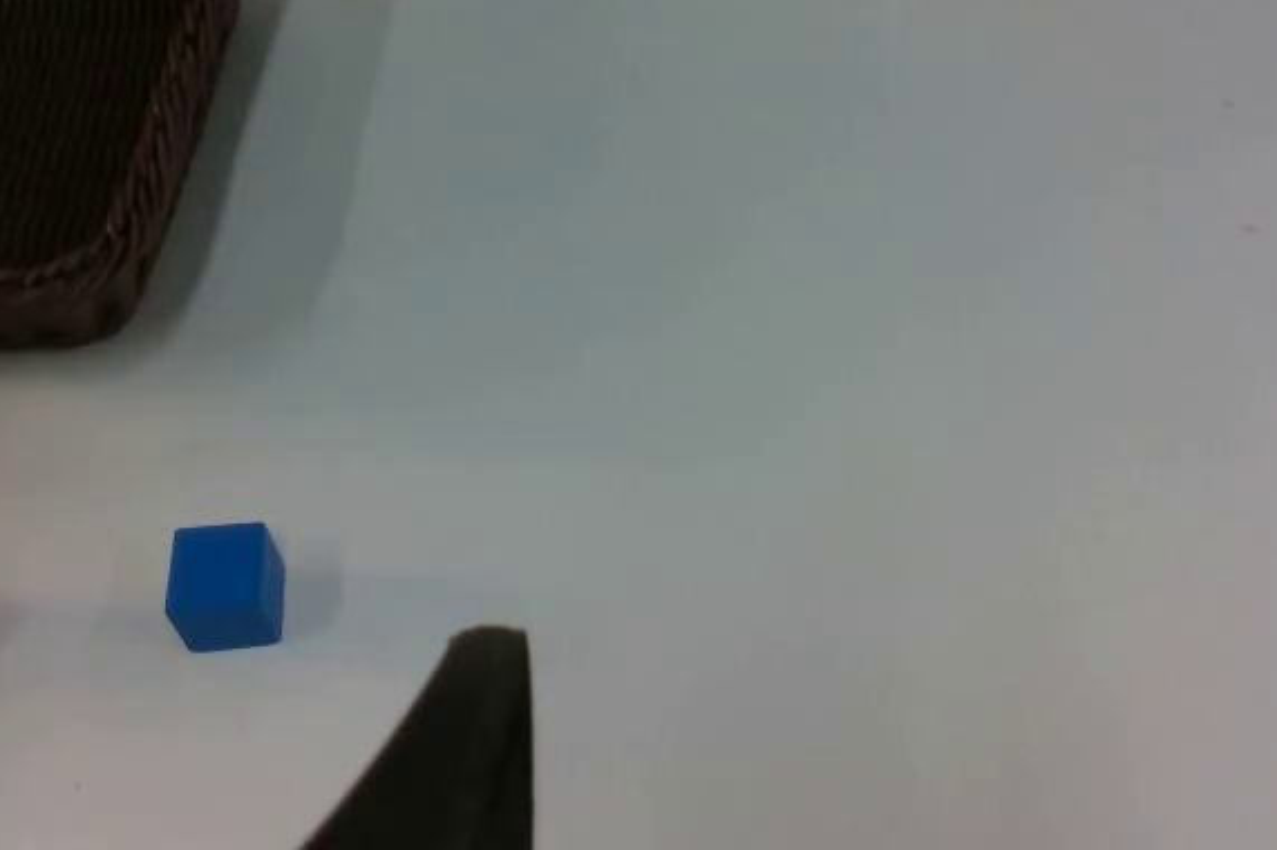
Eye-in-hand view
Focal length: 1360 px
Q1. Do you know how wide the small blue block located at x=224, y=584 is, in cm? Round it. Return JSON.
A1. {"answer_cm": 4}

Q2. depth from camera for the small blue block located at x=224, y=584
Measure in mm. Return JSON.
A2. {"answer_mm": 416}

